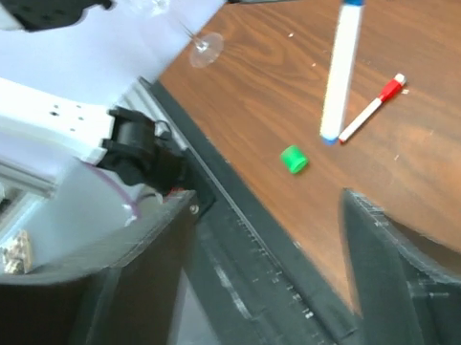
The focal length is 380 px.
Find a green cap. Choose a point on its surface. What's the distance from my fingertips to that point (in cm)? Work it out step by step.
Where the fingertips would meet: at (266, 198), depth ≈ 14.9 cm
Green cap: at (293, 157), depth ≈ 49.1 cm
Forward = object depth − fingertip depth = 49.1 − 14.9 = 34.2 cm
Right of the fingertips ≈ 3.2 cm
Down from the fingertips ≈ -1.3 cm
Straight-line distance = √(forward² + right² + down²) = √(34.2² + 3.2² + (-1.3)²) = 34.4 cm
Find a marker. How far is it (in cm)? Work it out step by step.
Pixel: (394, 85)
Edge pixels: (339, 141), (404, 76)
Span in pixels = √((404 − 339)² + (141 − 76)²) = 92 px
Actual span ≈ 11.2 cm
Distance = focal length × actual span / span in pixels = 380 × 11.2 / 92 = 46.3 cm
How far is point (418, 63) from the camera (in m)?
0.47
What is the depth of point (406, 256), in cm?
8.4
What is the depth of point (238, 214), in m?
0.52
